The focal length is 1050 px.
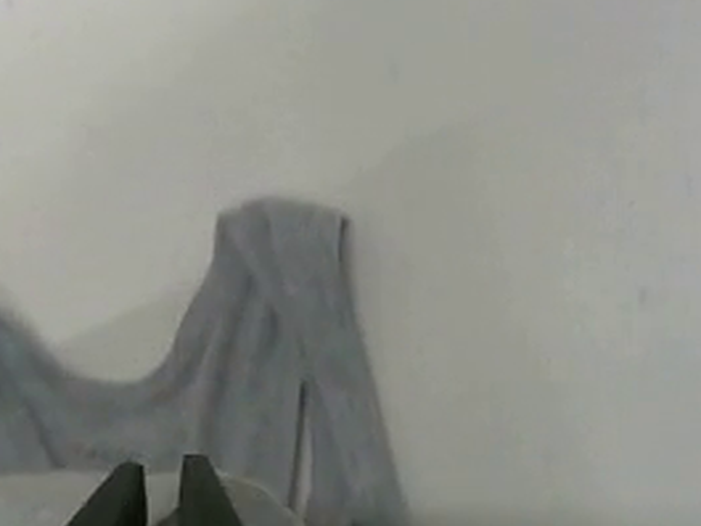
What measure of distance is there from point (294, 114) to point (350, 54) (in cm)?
2.8

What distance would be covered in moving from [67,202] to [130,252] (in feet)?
0.140

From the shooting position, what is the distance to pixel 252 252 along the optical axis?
366 millimetres

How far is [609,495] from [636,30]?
131 millimetres

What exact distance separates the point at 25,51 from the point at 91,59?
0.042 meters

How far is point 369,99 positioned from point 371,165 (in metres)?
0.022

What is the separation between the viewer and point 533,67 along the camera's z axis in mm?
325

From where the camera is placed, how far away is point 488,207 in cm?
32.6

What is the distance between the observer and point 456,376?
1.062 ft

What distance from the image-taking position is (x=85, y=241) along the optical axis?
16.07 inches

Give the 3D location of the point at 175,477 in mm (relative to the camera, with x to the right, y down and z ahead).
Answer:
(-63, 77, 368)

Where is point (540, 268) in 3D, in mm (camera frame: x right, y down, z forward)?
(54, 2, 316)

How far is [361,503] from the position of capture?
0.333 meters

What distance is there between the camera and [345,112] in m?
0.356

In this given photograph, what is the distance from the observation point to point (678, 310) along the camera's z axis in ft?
0.970

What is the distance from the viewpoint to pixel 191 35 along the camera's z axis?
39.3 cm

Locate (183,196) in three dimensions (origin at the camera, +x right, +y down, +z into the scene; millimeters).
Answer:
(-63, -24, 386)

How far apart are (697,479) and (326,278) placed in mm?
128
